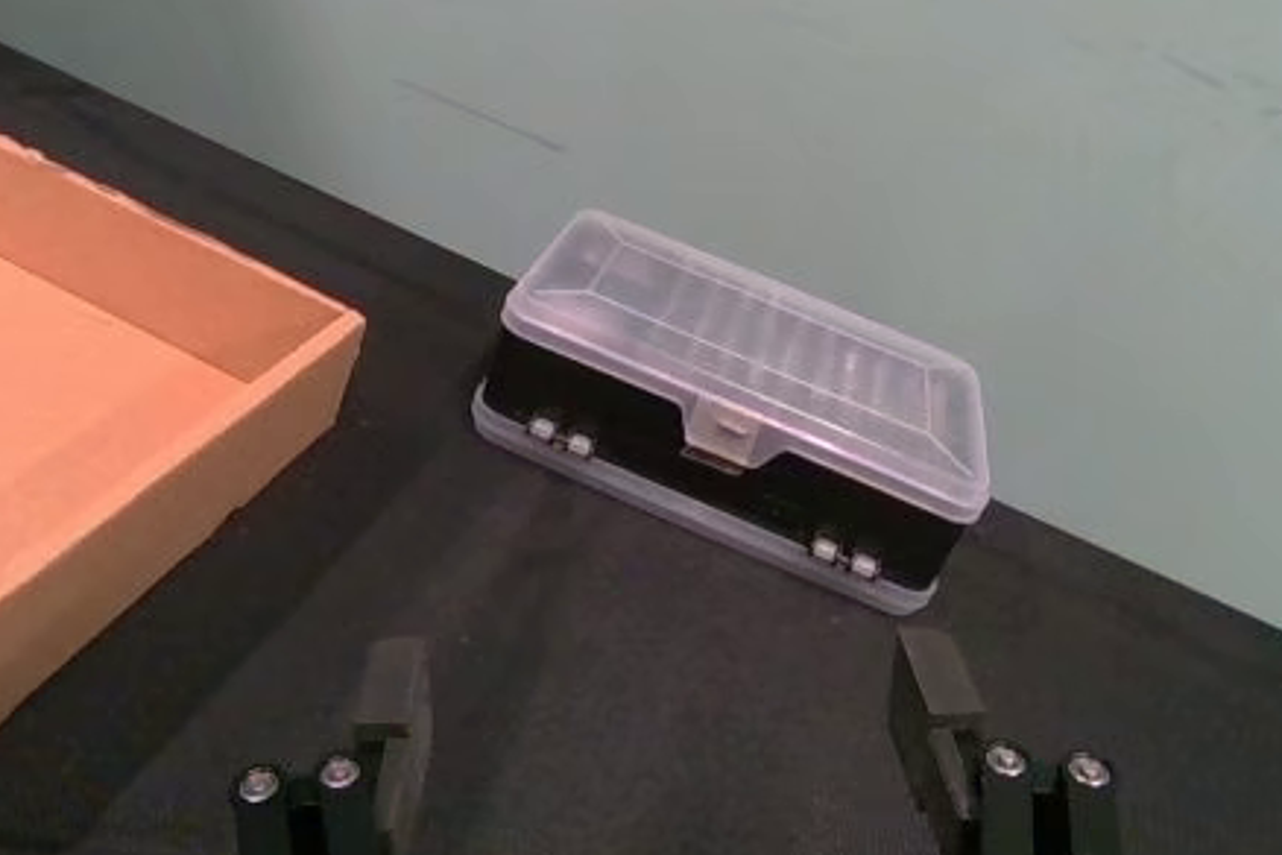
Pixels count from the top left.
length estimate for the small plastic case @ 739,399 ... 15.3 centimeters
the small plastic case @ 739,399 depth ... 34.6 centimeters
